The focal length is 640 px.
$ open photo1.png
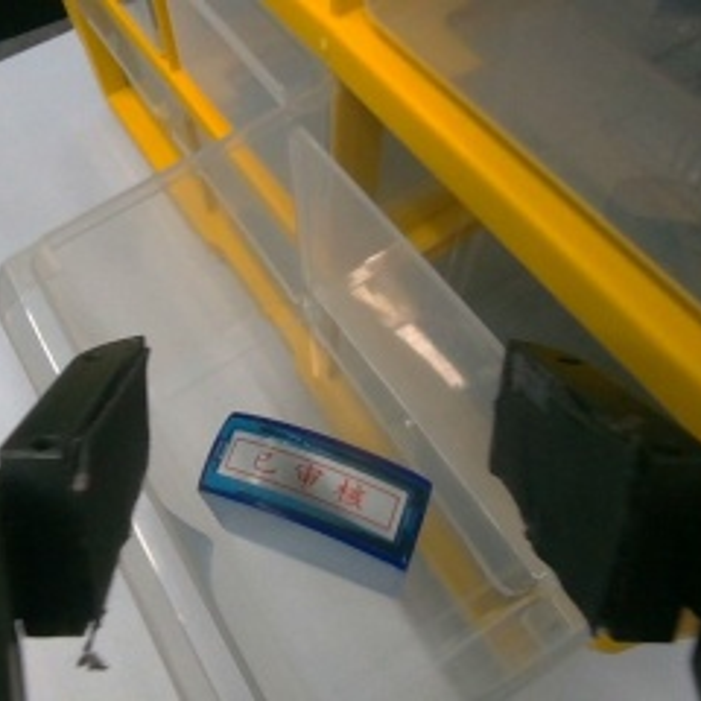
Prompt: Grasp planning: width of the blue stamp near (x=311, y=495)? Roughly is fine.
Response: 2 cm

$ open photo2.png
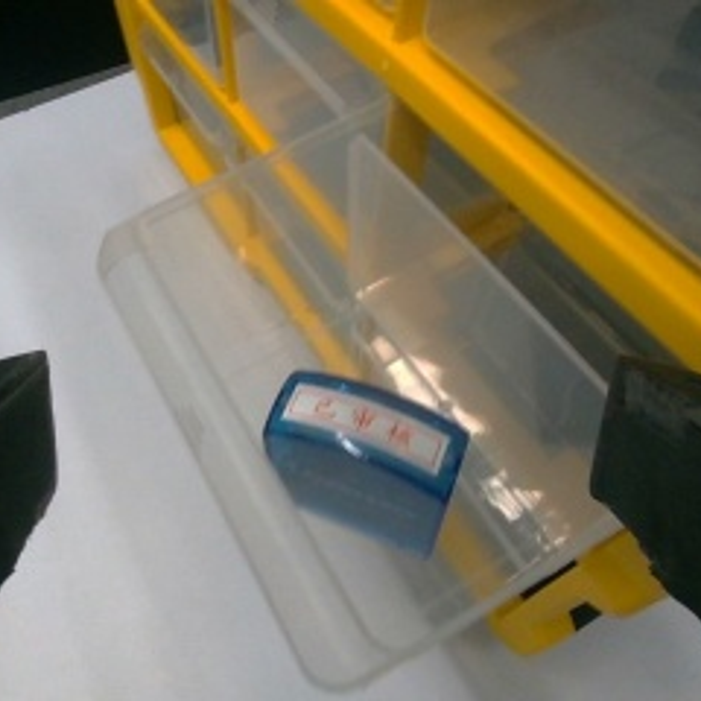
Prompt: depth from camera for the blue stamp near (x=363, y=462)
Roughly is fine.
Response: 14 cm

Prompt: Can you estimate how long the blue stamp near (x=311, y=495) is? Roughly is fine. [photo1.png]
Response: 5 cm

